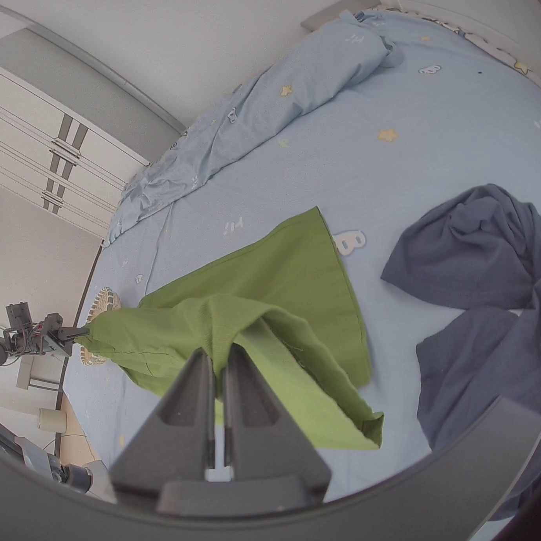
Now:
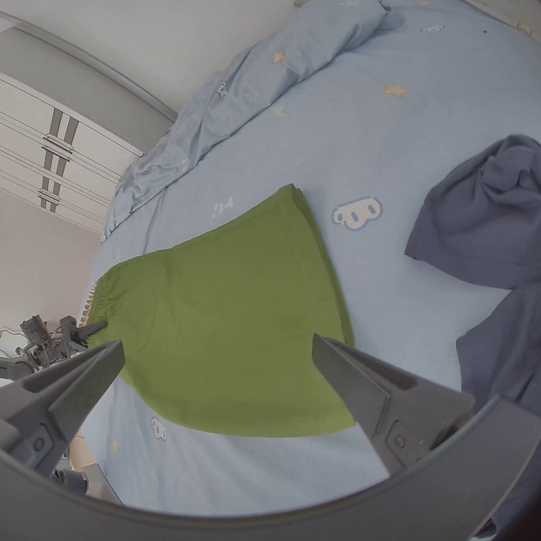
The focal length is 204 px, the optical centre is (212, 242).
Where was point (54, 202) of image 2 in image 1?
[57, 204]
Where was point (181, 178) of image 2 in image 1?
[191, 194]
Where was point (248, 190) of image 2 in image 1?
[255, 214]
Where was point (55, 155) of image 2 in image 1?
[62, 159]
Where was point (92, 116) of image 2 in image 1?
[102, 124]
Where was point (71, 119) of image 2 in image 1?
[80, 125]
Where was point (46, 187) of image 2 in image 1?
[51, 189]
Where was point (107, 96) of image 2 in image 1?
[117, 104]
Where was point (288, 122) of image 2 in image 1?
[292, 154]
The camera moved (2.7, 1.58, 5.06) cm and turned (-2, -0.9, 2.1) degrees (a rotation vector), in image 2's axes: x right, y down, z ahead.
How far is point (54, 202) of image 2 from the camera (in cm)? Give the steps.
In image 1: (57, 204)
Lens distortion: too large to triangulate
Depth by eye ≈ 180.7 cm
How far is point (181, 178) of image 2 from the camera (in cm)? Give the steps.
In image 1: (191, 194)
Lens distortion: small
Without the rotation = (191, 194) rotated by (2, 0.9, -2.1) degrees = (192, 187)
Shift in x = 192 − 181 = 11 px
Pixels from centre = 192 − 212 = -20 px
Depth = (focal length × move right − pixels from centre × move ahead) / shift = (204 × 2.7 − (-20) × 5.06) / 11 = (550.8 − (-101.2)) / 11 = 652 / 11 = 59.3 cm
